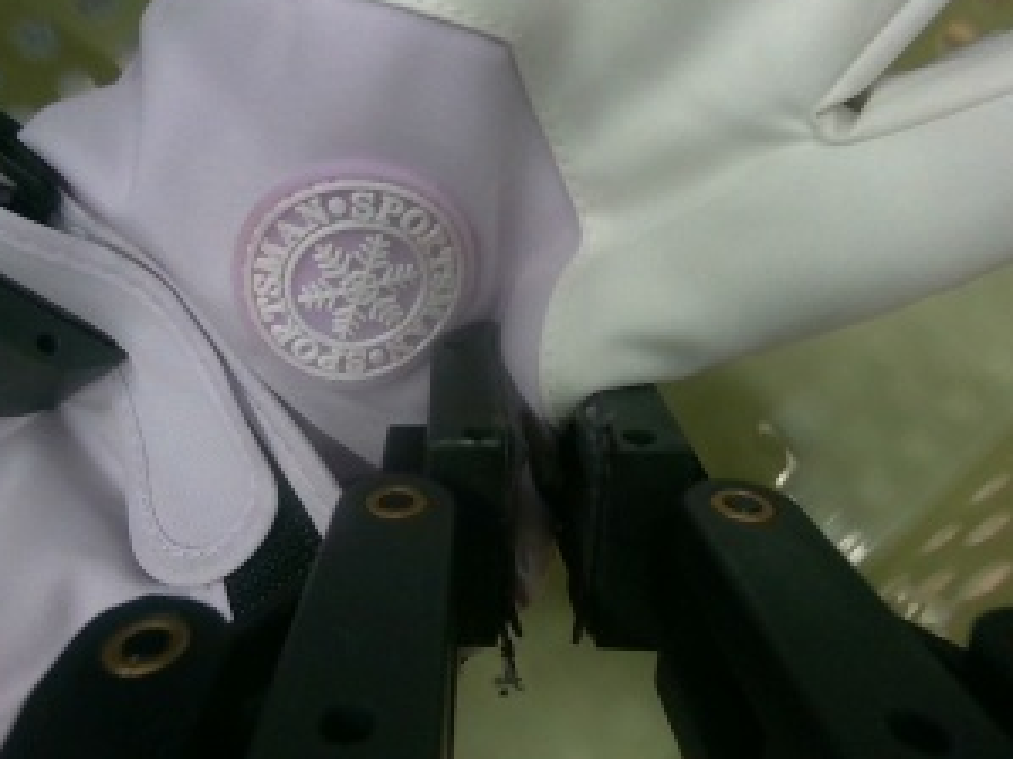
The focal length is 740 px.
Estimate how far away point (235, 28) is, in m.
0.080
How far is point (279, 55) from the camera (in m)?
0.081
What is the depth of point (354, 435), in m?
0.097
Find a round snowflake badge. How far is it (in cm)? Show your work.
Position in the image: (357, 259)
Opposite edges: (242, 279), (465, 279)
Size in the image = 465 − 242 = 223 px
True size ≈ 2.7 cm
Distance from the camera = focal length × true size ÷ size in the image = 740 × 2.7 ÷ 223 = 9.0 cm
